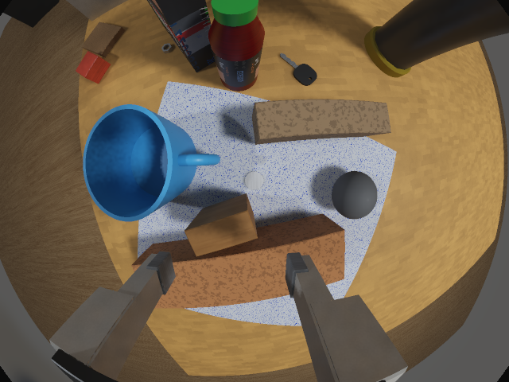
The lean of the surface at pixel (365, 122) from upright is 90°.
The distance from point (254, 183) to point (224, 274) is 10.7 centimetres.
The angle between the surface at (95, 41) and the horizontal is 0°.
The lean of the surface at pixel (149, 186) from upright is 90°.
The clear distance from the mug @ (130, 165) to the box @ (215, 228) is 2.8 centimetres.
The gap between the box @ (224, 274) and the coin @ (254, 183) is 4.7 centimetres.
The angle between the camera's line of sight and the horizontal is 80°.
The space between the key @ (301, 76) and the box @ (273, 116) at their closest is 3.7 centimetres.
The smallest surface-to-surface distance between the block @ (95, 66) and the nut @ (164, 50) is 9.1 centimetres.
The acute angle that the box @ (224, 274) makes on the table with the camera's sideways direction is 10°.
